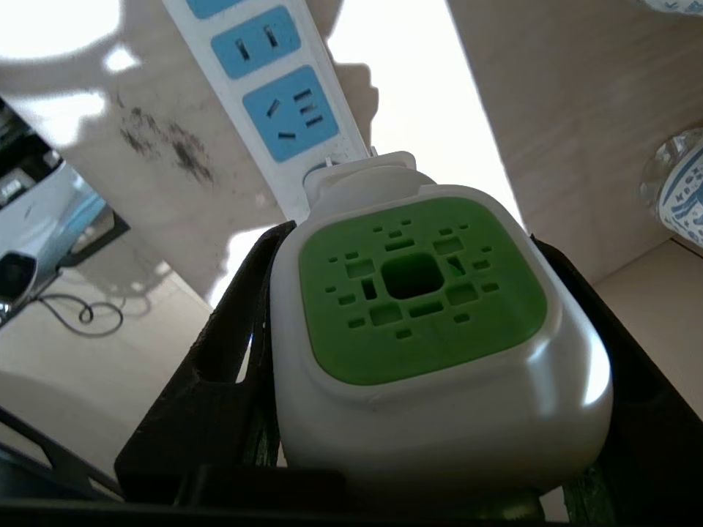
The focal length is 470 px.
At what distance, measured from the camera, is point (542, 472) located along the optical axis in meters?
0.068

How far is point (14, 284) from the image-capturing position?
0.393m

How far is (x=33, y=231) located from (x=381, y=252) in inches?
33.38

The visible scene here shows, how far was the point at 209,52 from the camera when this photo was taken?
20.6cm

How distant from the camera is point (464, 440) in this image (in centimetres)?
6.5

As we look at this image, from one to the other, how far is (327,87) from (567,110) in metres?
0.157

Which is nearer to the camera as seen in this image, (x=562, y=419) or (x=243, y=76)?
(x=562, y=419)

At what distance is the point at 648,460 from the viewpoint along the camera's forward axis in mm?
66

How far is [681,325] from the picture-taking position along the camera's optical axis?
346 mm

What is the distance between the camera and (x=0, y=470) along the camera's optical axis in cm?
31.0

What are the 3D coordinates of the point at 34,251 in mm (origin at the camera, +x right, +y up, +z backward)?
(-507, 19, -782)

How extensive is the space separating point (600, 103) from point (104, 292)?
1.115m

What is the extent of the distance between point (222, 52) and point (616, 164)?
0.854 ft

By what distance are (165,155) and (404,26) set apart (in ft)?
0.451

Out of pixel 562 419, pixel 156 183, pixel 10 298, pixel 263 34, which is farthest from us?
pixel 10 298

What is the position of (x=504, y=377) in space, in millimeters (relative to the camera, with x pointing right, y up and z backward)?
(22, -16, -66)

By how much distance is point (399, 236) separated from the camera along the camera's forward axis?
0.281 feet

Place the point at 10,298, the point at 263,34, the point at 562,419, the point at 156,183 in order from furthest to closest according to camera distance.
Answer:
the point at 10,298 → the point at 156,183 → the point at 263,34 → the point at 562,419

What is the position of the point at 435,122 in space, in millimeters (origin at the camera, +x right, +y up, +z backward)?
(48, 80, -267)

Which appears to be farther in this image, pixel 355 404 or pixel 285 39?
pixel 285 39

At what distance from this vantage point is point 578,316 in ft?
0.239

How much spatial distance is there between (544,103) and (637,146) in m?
0.086

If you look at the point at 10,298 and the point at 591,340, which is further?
the point at 10,298
